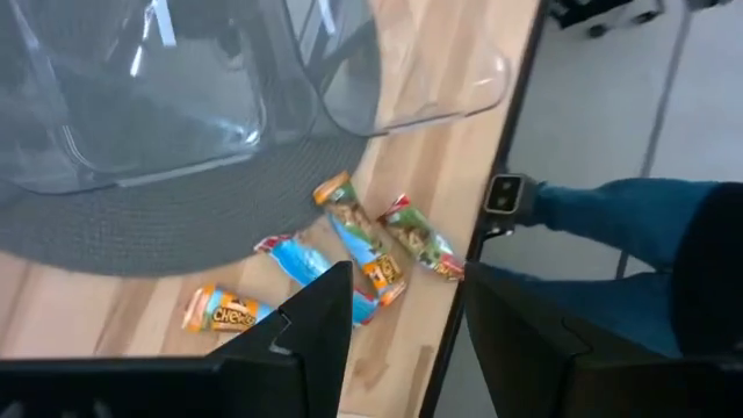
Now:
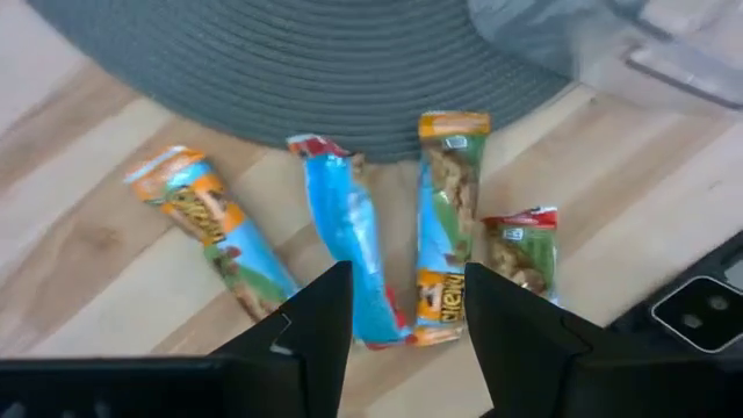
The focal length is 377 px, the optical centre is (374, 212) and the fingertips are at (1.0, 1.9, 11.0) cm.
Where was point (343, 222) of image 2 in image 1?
[309, 269]
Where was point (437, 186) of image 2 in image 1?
[342, 221]
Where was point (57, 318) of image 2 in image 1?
out of view
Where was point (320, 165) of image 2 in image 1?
[280, 249]
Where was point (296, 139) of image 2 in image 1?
[259, 245]
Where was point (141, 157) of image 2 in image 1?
[179, 309]
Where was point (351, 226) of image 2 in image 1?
[314, 268]
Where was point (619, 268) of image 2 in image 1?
[458, 197]
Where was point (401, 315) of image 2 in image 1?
[368, 294]
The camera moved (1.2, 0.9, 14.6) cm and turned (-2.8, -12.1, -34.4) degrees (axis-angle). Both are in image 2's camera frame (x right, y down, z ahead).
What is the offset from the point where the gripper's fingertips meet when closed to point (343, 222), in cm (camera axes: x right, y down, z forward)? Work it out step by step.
Match in image 1: (309, 269)
Lens distortion: small
With the camera's turn undone = (309, 269) rotated by (2.8, 12.1, 34.4) degrees = (370, 228)
Disparity in x = 370 - 343 = 27 px
Pixels from centre = 370 - 374 = -4 px
Depth = (focal length * move right - pixels from centre * move ahead) / disparity = (377 * 1.2 - (-4) * 14.6) / 27 = (452.4 - (-58.4)) / 27 = 510.8 / 27 = 18.9 cm
Right of the camera = (x - centre x) * depth / focal length = (343 - 374) * 18.9 / 377 = -1.6 cm
Down from the camera = (y - centre y) * depth / focal length = (222 - 212) * 18.9 / 377 = 0.5 cm
Offset = (right, down, depth) - fingertips = (-1.6, 0.5, 18.9) - (1.0, 1.9, 11.0) = (-2.6, -1.4, 7.9) cm
Between the fingers? no
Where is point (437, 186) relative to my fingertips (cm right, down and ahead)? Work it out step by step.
Match in image 1: (342, 221)
Lens distortion: small
With the camera's turn undone = (342, 221) rotated by (2.8, 12.1, 34.4) degrees = (423, 207)
Disparity in y = 207 - 186 = 21 px
Pixels from centre = 207 - 212 = -5 px
Depth = (focal length * move down - pixels from centre * move ahead) / disparity = (377 * 0.9 - (-5) * 14.6) / 21 = (339.3 - (-73)) / 21 = 412.3 / 21 = 19.6 cm
Right of the camera = (x - centre x) * depth / focal length = (437 - 374) * 19.6 / 377 = 3.3 cm
Down from the camera = (y - centre y) * depth / focal length = (186 - 212) * 19.6 / 377 = -1.4 cm
Offset = (right, down, depth) - fingertips = (3.3, -1.4, 19.6) - (1.0, 1.9, 11.0) = (2.3, -3.3, 8.6) cm
Between the fingers? no
